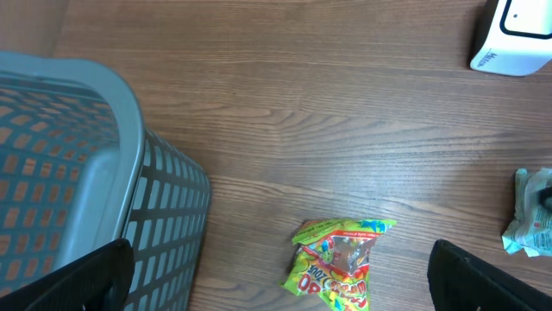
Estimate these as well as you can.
Prompt: Along the gripper's axis, how far is the crinkled mint-green plastic wipes packet ahead of the jaws, in centimeters? Leave out the unit.
Response: 19.7

Prompt: hmm, the crinkled mint-green plastic wipes packet... left of my hand or right?
Response: right

